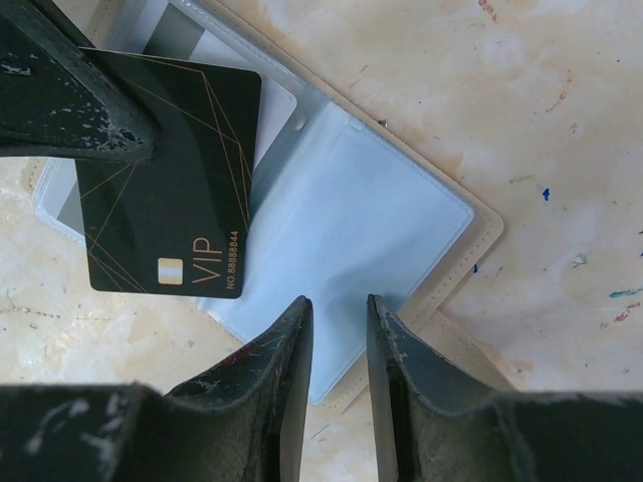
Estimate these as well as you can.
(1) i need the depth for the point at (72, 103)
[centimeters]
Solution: Approx. 11.9 cm
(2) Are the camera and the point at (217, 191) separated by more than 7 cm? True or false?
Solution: True
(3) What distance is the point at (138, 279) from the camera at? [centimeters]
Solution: Approx. 16.0 cm
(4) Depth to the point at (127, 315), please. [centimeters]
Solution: Approx. 19.1 cm
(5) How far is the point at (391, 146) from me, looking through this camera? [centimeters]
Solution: Approx. 14.4 cm
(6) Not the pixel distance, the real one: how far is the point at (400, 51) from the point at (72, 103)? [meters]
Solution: Approx. 0.098 m
